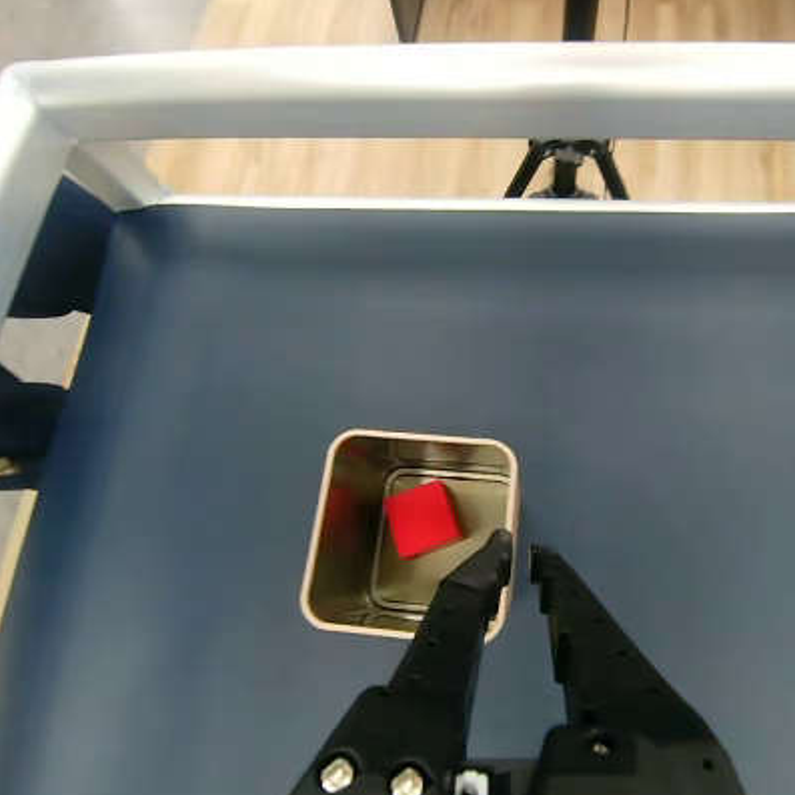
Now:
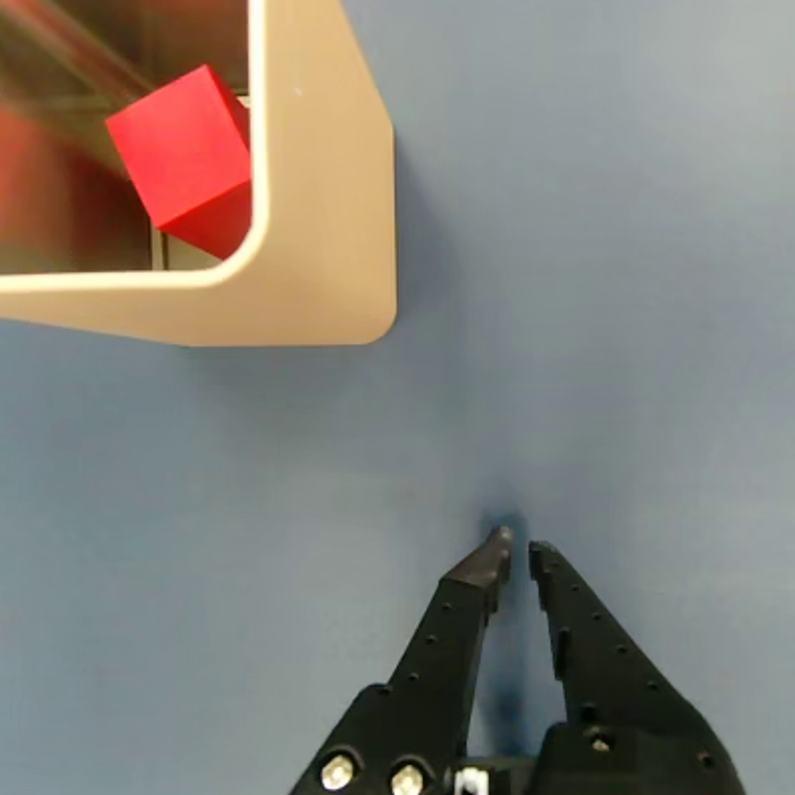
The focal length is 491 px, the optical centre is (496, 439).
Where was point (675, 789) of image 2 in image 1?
on the gripper
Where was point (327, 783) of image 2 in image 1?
on the gripper
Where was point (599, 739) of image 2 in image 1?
on the gripper
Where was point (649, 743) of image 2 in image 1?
on the gripper
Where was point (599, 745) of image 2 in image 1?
on the gripper
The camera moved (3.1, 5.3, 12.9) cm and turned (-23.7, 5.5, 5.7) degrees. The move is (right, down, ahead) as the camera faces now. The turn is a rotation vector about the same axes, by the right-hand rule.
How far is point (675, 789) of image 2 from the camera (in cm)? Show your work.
In image 1: it moves with the camera, so can't triangulate
Depth by eye ≈ 7.4 cm
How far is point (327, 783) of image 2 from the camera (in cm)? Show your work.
In image 1: it moves with the camera, so can't triangulate
Depth by eye ≈ 7.6 cm
